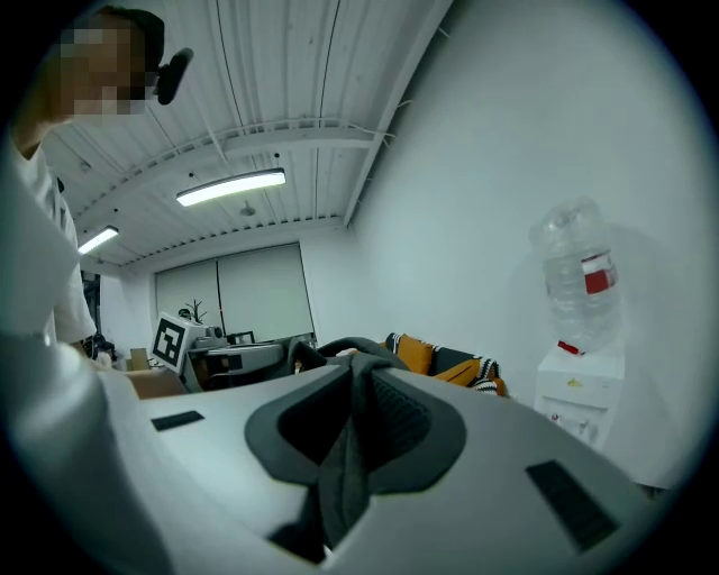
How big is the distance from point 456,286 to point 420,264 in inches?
18.34

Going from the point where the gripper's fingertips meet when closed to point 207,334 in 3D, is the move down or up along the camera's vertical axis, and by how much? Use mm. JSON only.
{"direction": "down", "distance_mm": 26}

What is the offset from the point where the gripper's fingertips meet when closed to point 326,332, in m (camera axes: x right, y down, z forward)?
(-0.654, 0.899, 2.977)

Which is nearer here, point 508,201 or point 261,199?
point 508,201

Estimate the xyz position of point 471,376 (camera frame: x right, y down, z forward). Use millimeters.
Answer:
(744, 638, 937)

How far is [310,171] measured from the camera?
6.195ft

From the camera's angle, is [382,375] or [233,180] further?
[233,180]

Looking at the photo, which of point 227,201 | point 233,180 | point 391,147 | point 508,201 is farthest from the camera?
point 227,201

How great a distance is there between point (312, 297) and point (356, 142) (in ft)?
8.426

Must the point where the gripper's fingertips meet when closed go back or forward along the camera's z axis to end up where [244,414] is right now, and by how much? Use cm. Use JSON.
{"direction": "back", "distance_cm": 5.9}

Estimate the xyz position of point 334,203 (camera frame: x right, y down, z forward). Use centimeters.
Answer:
(-47.4, -138.4, 277.6)

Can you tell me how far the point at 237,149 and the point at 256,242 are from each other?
6.862ft

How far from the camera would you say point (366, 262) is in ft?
9.342

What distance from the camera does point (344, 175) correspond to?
212.3cm

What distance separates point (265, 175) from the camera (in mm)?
1338

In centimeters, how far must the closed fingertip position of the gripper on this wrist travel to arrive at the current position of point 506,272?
113.6

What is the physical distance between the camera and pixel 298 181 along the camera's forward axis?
202.7 cm

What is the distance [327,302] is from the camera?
3181 millimetres

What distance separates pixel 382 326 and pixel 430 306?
1.204 meters

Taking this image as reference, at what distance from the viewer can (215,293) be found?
2.695 meters

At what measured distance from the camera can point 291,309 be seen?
10.257 feet

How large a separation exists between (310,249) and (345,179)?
1559mm

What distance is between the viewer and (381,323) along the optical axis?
264.0 cm

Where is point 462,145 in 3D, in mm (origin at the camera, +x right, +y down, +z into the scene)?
(715, -974, 890)

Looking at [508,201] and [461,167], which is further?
[461,167]

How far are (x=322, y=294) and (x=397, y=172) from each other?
239.3 cm

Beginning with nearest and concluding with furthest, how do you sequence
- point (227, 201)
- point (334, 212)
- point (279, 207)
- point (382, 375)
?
point (382, 375) < point (227, 201) < point (279, 207) < point (334, 212)
